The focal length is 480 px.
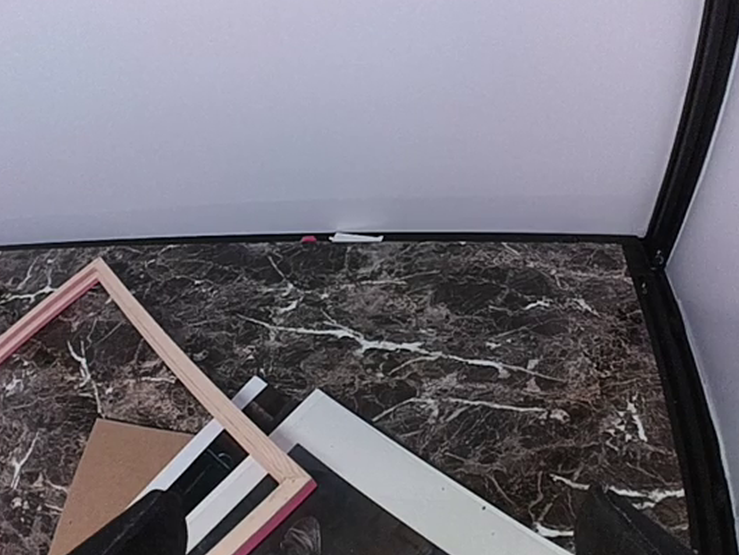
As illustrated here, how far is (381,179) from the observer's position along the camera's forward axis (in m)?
0.524

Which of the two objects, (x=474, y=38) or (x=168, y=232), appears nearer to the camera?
(x=474, y=38)

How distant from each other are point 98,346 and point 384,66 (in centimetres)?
43.4

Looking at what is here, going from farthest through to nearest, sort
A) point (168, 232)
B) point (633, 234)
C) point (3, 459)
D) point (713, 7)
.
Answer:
1. point (168, 232)
2. point (633, 234)
3. point (3, 459)
4. point (713, 7)

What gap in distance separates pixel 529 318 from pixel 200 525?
1.152 feet

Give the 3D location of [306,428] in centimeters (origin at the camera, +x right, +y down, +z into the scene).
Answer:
(-5.4, 12.8, 39.0)

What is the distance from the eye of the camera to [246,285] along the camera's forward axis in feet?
1.720

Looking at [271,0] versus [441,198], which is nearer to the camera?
[271,0]

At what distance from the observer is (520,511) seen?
31.9 cm

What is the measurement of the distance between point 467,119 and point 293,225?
0.249 meters

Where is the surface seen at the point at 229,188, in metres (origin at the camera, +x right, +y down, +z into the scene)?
(-0.171, -0.108, 0.559)

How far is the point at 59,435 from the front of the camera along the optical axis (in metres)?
0.405

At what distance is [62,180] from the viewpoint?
576 mm

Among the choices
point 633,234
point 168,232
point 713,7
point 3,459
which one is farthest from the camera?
point 168,232

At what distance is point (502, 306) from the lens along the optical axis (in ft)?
1.509

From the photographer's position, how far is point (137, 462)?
1.238 feet

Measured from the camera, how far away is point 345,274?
516mm

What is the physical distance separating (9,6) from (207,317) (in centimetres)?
45.7

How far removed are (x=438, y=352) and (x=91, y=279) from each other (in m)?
0.450

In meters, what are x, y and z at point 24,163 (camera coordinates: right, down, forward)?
(-0.506, -0.167, 0.561)

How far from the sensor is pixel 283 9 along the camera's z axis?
399 mm

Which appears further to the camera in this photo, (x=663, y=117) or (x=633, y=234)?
(x=633, y=234)

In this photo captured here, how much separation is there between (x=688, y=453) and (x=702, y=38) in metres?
0.388
